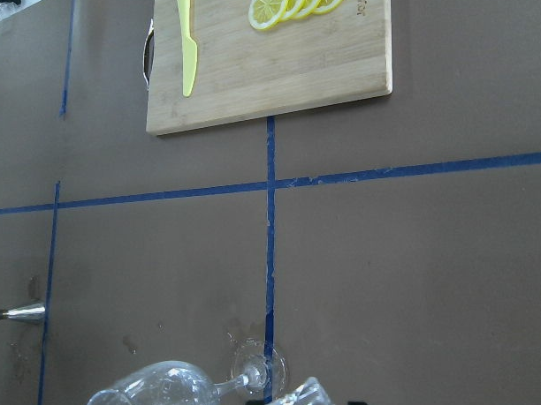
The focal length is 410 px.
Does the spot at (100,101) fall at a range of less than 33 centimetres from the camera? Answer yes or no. No.
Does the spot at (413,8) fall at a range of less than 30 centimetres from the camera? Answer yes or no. No.
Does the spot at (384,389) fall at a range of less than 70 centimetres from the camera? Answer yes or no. Yes.
